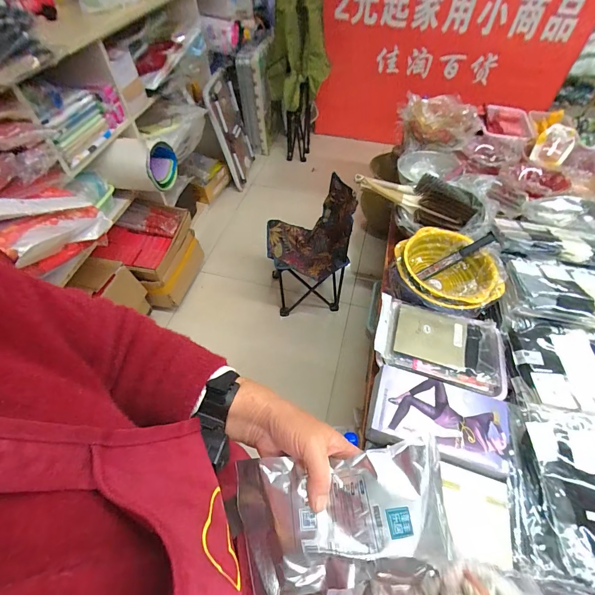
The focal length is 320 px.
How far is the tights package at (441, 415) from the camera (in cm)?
69.1
